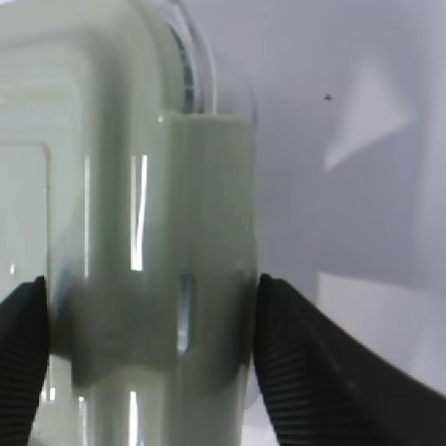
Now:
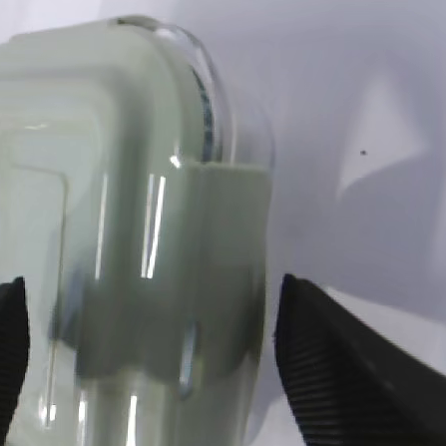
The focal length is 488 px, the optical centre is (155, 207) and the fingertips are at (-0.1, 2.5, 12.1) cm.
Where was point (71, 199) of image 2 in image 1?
[53, 167]
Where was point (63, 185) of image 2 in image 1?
[44, 154]
